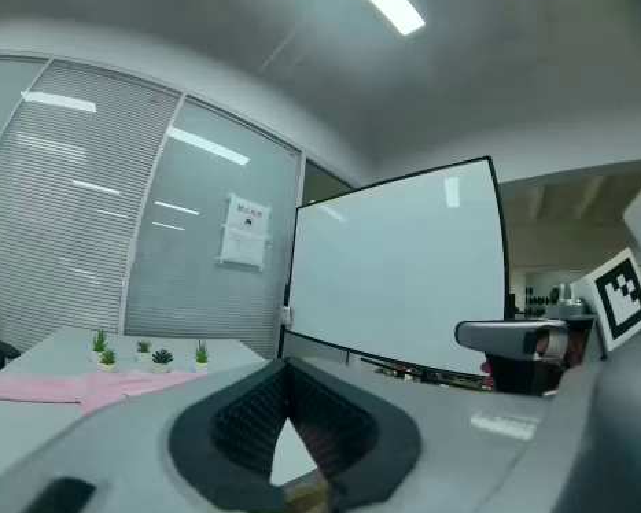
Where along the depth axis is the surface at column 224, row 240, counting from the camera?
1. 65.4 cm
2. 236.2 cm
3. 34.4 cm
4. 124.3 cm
4.
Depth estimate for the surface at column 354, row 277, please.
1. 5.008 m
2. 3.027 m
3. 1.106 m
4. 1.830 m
3.
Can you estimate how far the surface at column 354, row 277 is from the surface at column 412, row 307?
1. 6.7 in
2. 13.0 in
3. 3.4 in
2.
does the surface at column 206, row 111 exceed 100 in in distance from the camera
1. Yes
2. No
2.
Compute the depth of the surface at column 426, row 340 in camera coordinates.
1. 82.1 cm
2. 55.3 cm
1.
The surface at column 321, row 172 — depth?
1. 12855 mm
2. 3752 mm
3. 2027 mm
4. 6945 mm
3.
